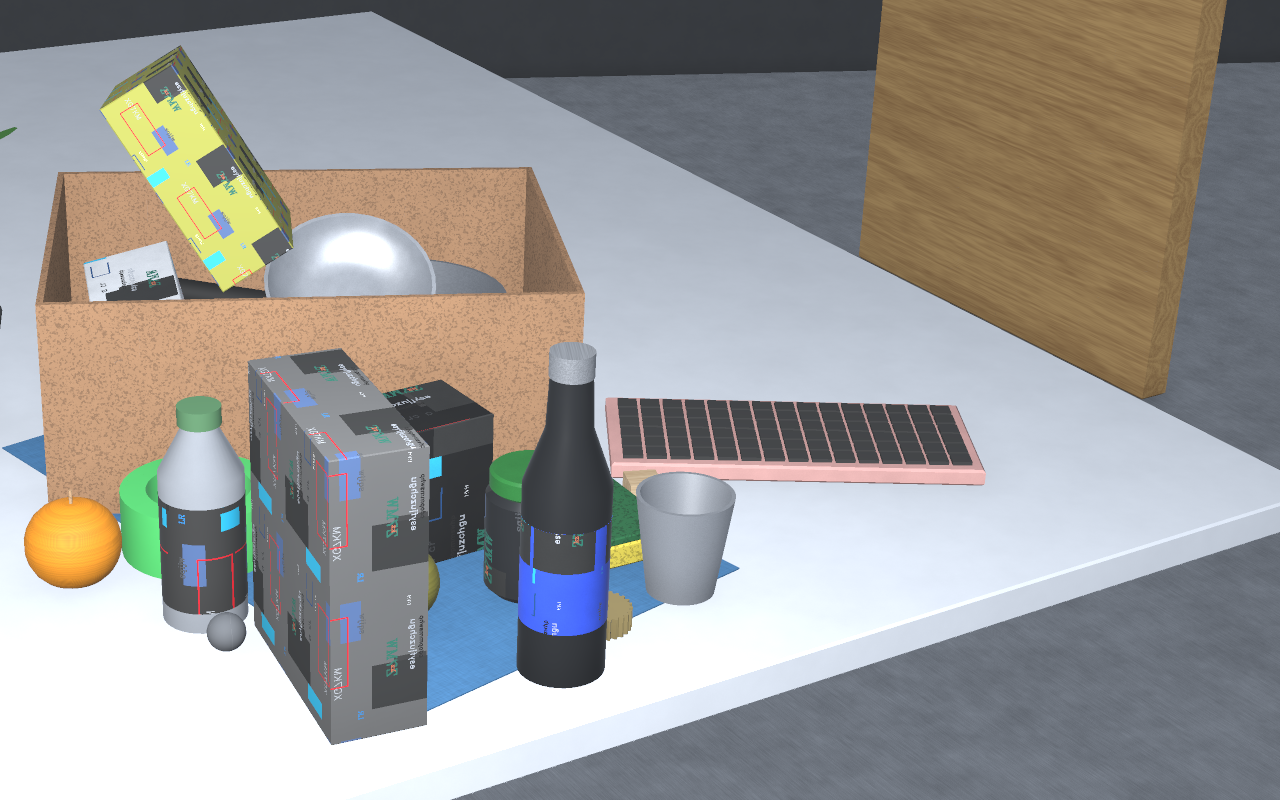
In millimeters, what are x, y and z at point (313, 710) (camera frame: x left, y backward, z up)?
(210, -1443, -199)

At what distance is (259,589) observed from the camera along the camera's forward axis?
152.2 centimetres

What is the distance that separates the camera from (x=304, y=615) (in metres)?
1.430

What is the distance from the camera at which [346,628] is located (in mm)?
1388

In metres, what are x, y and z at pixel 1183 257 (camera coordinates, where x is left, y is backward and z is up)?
(-0.860, -3.552, 0.225)

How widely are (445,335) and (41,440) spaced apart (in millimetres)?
364

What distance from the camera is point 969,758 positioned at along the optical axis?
263.7cm

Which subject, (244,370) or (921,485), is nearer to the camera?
(244,370)

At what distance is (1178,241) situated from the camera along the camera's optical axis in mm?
3531

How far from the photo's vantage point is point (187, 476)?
1.494 metres

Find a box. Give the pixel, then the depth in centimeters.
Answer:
(200,168), 167.8 centimeters

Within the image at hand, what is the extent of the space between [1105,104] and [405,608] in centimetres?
241.6

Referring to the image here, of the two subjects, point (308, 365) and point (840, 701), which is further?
point (840, 701)

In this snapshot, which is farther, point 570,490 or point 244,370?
point 244,370

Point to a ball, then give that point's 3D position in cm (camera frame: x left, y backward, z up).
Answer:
[226, 631], at (27.7, -150.3, -15.5)

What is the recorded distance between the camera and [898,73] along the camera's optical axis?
3.976 m

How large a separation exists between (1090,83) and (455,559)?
2206mm

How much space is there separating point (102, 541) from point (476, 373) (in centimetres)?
30.8

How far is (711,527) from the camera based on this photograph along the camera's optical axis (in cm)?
157.4
